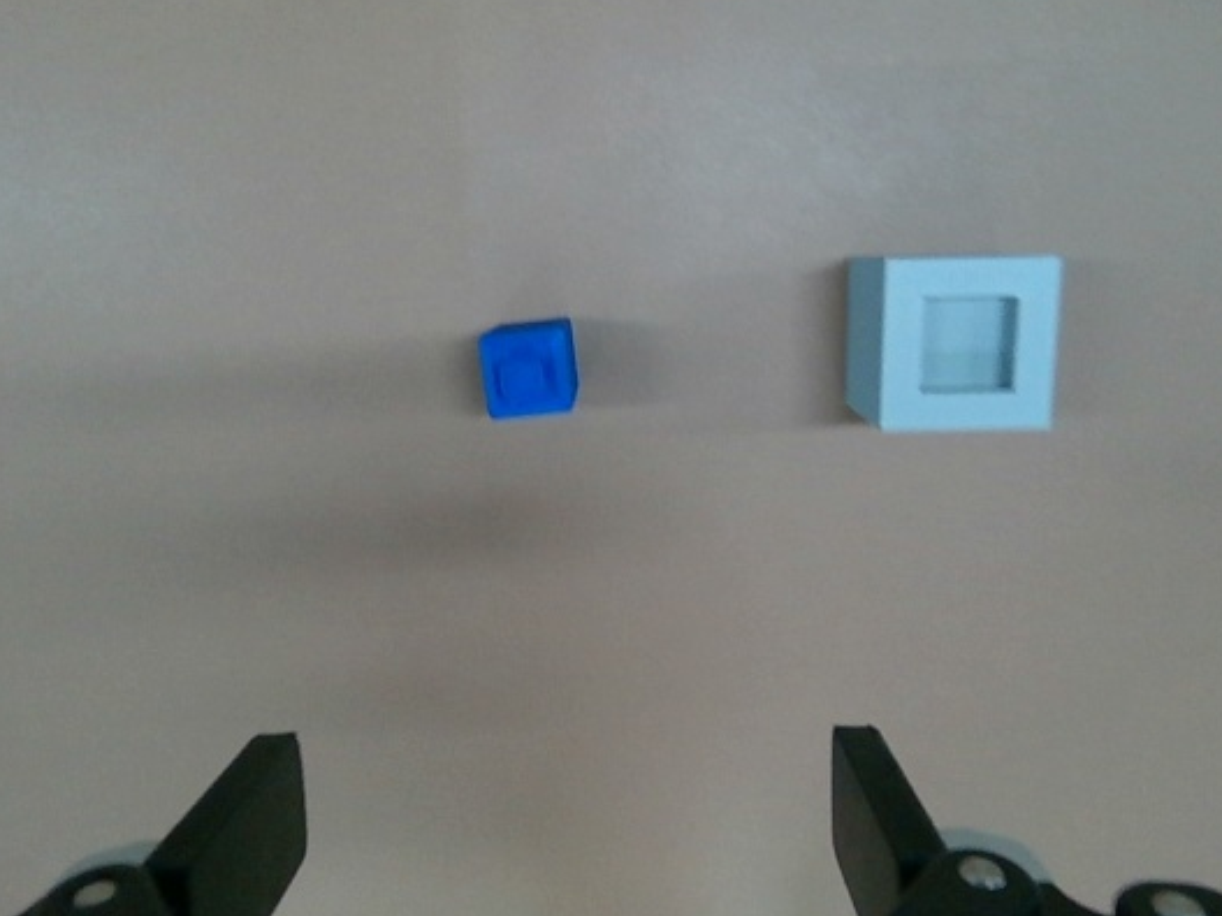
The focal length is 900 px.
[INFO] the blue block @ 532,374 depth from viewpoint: 47 centimetres
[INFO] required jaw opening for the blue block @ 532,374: 5 centimetres
